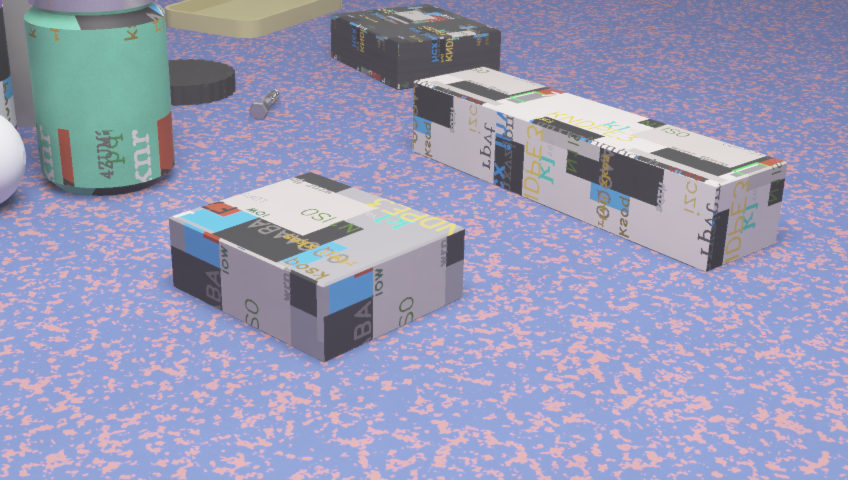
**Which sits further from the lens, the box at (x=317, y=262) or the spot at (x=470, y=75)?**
the spot at (x=470, y=75)

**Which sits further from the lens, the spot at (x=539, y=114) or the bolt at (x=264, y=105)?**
the bolt at (x=264, y=105)

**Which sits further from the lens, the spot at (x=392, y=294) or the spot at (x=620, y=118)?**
the spot at (x=620, y=118)

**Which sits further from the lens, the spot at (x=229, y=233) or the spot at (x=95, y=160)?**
the spot at (x=95, y=160)

